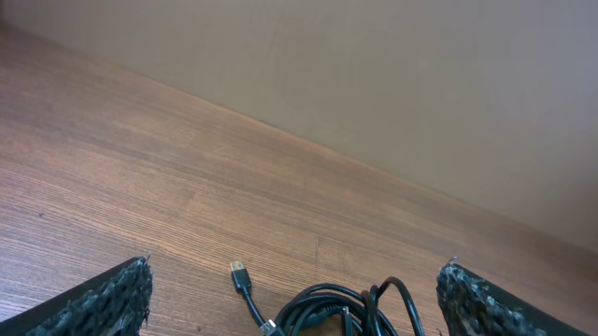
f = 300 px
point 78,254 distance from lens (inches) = 9.8
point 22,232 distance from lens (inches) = 9.7
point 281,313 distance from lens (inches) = 9.7
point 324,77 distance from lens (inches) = 22.6
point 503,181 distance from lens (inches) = 26.1
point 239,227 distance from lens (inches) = 13.7
